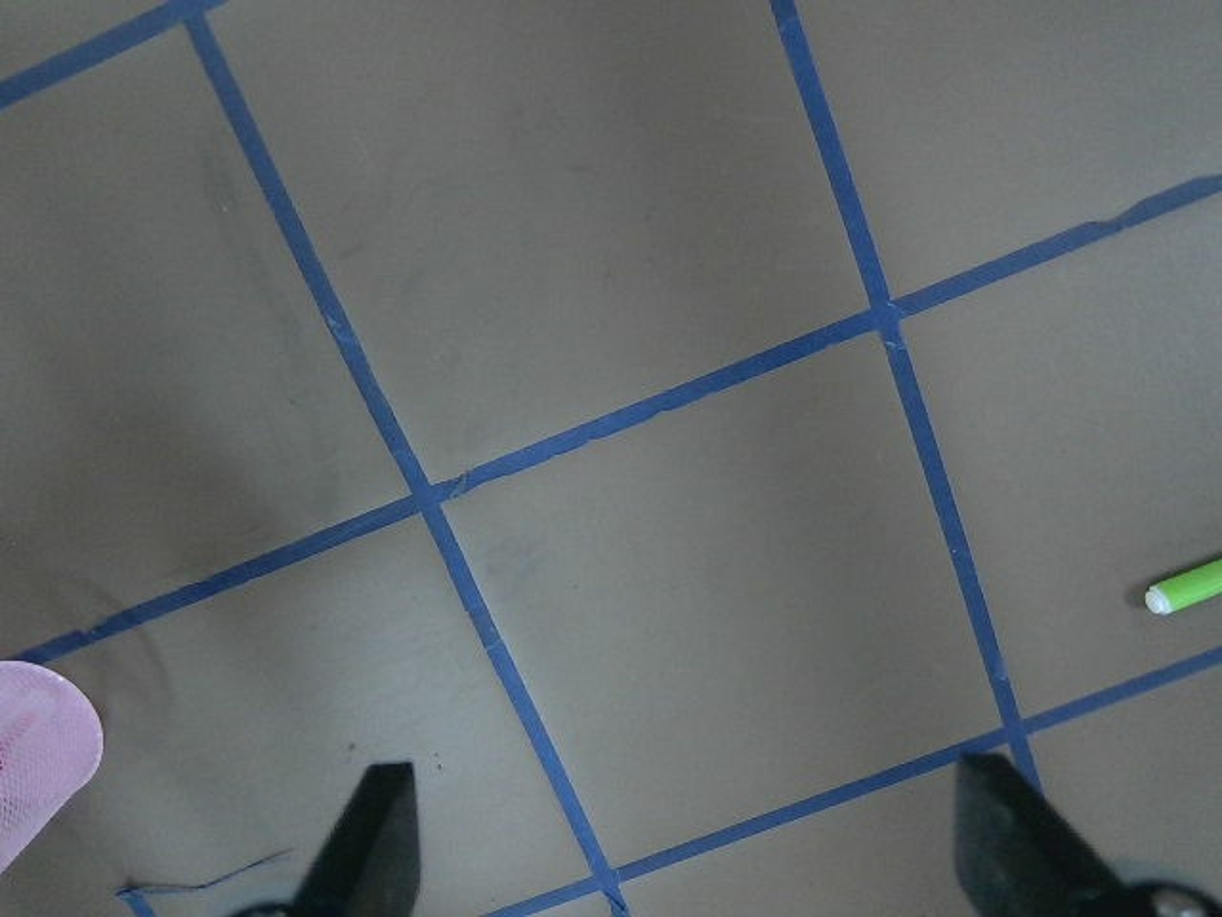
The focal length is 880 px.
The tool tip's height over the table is 28 centimeters.
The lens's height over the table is 42 centimeters.
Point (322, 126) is 0 centimeters above the table.
